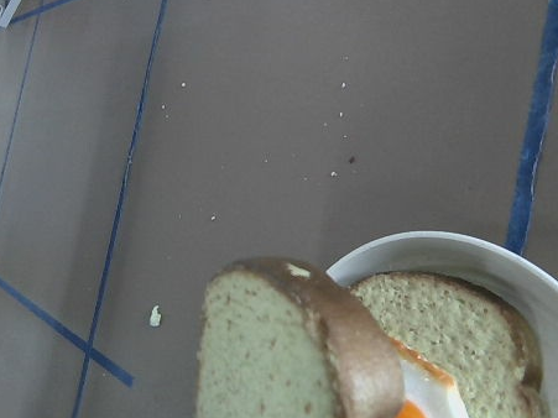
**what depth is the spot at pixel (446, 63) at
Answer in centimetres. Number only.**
30.3

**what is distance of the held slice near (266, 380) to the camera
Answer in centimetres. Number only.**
15.8

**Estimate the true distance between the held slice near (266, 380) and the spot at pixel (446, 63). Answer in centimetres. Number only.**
21.3

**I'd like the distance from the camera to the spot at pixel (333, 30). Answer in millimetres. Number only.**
374

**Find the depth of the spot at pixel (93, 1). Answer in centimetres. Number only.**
70.9

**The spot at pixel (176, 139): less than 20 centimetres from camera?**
No.

